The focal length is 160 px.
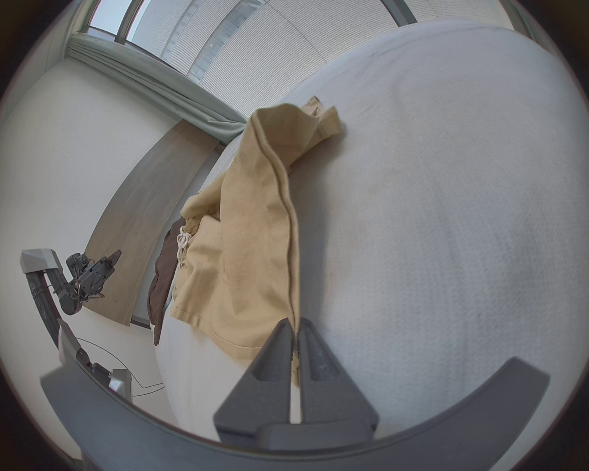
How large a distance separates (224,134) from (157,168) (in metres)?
0.565

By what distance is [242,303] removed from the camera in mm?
113

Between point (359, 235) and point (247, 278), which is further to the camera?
point (247, 278)

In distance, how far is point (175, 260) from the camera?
402 millimetres

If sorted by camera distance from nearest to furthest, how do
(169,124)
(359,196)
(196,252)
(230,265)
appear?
(359,196)
(230,265)
(196,252)
(169,124)

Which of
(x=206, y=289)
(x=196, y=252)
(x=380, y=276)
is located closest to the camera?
(x=380, y=276)

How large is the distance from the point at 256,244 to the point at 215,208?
8.00 inches

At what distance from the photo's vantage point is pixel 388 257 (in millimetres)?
70

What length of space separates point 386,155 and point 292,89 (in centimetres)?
95.5

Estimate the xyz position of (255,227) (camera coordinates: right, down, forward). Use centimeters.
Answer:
(-2.7, -0.7, 11.4)

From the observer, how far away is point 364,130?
12.1cm

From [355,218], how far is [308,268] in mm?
43

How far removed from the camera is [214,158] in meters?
1.146

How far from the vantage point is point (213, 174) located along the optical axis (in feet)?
2.538

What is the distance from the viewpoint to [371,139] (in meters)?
0.109

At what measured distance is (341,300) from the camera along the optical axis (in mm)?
77

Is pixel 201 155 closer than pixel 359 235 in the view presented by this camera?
No

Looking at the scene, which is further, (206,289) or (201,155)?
(201,155)

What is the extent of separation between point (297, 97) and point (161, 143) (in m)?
1.080

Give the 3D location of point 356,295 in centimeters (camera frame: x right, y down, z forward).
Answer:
(3.1, 2.9, 7.3)

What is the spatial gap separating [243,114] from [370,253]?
1.424 m

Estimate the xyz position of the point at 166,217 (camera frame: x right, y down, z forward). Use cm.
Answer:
(-78.7, -11.3, 82.8)

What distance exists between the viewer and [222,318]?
0.399 feet
